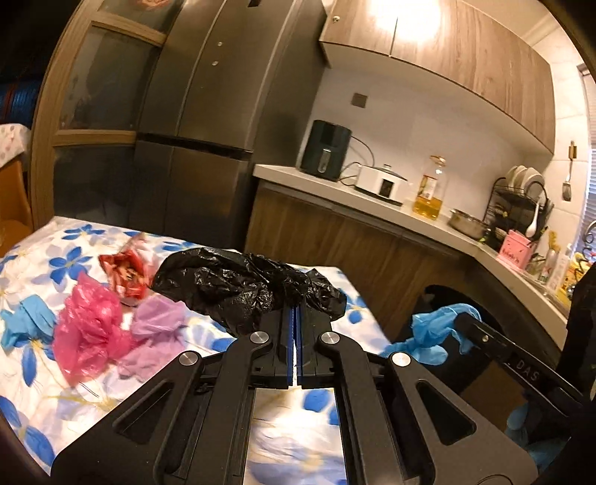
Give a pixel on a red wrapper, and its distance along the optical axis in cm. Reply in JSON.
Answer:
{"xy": [125, 271], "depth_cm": 22.9}

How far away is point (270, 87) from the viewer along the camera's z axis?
728mm

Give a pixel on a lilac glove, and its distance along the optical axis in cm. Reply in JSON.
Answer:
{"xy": [157, 328], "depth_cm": 18.6}

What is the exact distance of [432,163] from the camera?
101.9 cm

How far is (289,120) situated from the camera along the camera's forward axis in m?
1.03

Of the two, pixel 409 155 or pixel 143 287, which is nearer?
pixel 143 287

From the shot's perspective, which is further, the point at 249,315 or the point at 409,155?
the point at 409,155

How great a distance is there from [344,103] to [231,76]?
0.80 metres

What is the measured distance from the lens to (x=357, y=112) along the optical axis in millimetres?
1221

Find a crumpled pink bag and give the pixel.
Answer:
(89, 332)

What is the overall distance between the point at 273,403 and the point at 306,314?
0.520 ft

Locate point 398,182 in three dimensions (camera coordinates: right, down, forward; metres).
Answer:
(0.492, -0.261, 0.988)

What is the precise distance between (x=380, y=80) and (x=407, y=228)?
3.333 feet

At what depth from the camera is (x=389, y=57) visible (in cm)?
78.5

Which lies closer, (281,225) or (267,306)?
(267,306)

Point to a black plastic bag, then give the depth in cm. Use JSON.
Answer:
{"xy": [231, 284], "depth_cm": 13.0}

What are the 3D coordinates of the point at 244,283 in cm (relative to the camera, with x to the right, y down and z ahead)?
(-3.1, 2.7, 13.2)

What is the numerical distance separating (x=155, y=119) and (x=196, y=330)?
3.472ft

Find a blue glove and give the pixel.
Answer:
(26, 321)

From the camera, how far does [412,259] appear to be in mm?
825

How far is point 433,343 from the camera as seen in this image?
0.18 metres

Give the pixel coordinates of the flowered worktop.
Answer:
[45,403]

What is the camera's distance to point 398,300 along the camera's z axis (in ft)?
2.90
